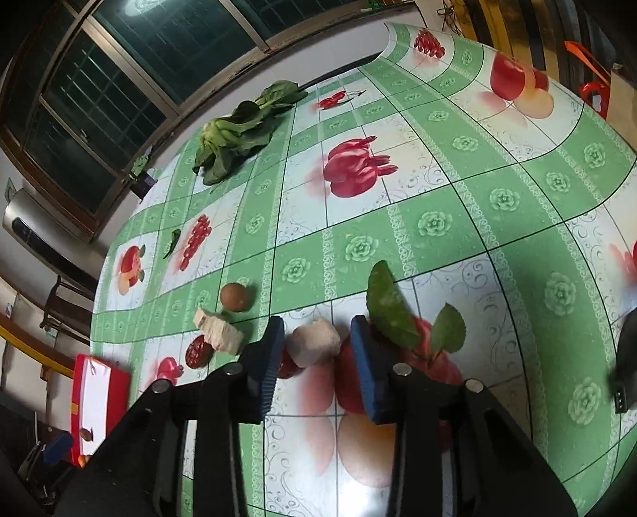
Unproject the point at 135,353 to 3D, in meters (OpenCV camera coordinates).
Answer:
(-0.232, 0.117, 0.236)

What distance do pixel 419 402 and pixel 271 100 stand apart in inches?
18.43

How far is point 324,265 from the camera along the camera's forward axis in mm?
158

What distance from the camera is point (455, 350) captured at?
9.3 cm

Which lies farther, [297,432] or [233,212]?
[233,212]

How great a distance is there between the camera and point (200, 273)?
9.09 inches

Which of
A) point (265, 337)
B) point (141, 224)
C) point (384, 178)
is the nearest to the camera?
point (265, 337)

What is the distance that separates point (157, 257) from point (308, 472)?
14.21 inches

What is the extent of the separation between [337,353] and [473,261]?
0.09 m

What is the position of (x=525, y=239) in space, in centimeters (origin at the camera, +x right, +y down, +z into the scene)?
(11.3, -1.2, 9.6)

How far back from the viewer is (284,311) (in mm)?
155

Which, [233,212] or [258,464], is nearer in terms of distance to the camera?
[258,464]

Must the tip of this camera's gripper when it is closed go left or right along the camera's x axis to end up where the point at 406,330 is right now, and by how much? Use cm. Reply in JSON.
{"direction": "right", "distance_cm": 4.1}

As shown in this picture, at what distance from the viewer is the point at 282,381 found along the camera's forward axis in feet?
0.42

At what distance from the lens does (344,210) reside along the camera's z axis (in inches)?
6.89

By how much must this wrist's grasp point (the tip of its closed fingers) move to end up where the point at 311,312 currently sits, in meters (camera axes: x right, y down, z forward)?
(-0.004, -0.006, 0.015)

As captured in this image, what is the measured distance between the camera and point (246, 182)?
29.0 centimetres

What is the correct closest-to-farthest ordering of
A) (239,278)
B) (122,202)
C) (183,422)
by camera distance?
(183,422) < (239,278) < (122,202)

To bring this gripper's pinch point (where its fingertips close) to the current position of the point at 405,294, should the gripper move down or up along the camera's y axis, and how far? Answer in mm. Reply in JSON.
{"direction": "up", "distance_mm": 20}

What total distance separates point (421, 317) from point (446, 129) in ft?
0.54

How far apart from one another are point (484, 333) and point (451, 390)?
4.0 centimetres

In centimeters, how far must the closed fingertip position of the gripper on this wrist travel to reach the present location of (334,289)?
2.7

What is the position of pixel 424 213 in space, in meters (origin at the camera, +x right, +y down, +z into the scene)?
(0.067, -0.030, 0.139)

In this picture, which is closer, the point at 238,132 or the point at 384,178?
the point at 384,178

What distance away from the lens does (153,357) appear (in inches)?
8.15

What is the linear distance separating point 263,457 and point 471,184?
0.693 feet

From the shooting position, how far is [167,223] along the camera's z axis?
352 millimetres
